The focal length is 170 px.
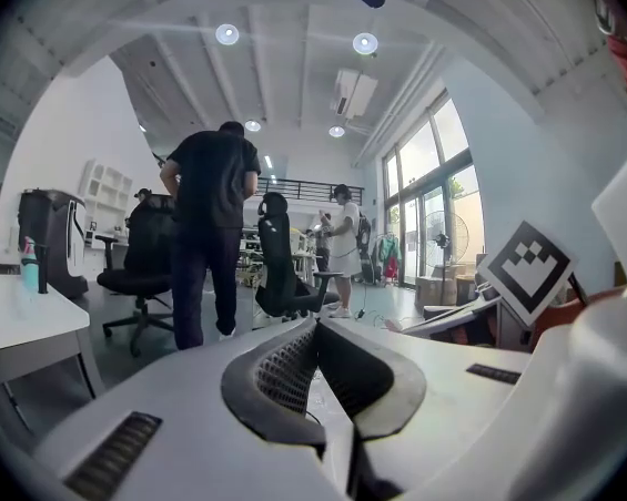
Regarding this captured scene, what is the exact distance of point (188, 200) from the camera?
2.412ft

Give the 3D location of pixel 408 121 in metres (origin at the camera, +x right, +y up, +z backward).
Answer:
(2.749, 3.650, -3.606)

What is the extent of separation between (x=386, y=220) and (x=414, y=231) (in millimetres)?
1593

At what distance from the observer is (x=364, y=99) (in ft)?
12.124

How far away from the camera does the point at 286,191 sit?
6.621 metres

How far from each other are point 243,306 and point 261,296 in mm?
1195

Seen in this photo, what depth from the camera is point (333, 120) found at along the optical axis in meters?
5.561

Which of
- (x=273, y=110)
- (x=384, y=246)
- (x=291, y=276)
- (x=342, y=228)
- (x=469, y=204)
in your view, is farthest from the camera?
(x=273, y=110)

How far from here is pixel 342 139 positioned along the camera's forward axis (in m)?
6.565

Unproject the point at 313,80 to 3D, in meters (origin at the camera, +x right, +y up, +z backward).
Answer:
(-0.009, 5.450, -3.860)

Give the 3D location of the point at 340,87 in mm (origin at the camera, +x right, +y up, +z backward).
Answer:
(733, 4468, -3363)

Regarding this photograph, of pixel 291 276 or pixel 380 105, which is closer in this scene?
pixel 291 276

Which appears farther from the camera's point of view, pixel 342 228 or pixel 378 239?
pixel 378 239

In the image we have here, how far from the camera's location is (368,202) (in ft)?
20.772

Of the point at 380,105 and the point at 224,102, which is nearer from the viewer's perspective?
the point at 380,105

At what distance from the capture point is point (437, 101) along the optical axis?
261.7cm

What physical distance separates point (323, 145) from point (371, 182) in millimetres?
2708

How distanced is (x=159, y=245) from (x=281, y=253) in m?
1.111

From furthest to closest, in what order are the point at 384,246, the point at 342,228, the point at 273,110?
1. the point at 273,110
2. the point at 384,246
3. the point at 342,228

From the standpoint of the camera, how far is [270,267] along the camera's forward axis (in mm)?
1161

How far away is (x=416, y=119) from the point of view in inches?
136.47

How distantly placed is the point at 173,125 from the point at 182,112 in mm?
1158

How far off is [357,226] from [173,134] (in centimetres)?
958.4
